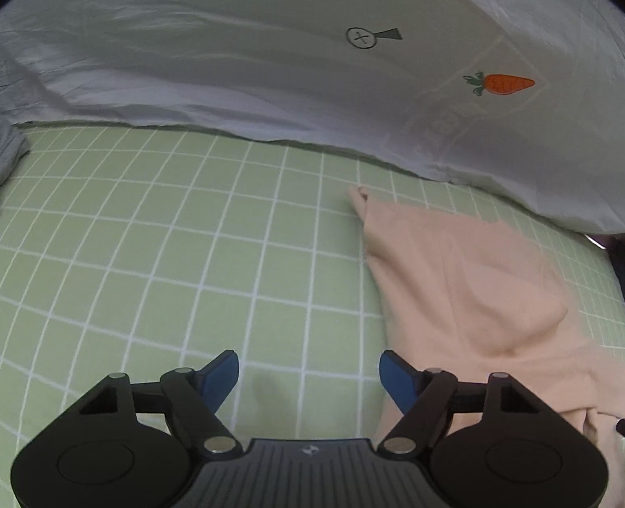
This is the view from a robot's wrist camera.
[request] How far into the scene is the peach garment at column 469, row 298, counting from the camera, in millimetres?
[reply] 240
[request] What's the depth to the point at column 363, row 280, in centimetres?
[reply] 23.2
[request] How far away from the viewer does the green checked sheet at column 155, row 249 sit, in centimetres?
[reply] 21.0
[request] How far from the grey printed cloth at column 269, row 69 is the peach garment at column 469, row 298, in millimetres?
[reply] 296
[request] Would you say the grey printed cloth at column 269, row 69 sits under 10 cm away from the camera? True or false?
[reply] False.
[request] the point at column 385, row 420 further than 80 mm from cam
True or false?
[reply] True.
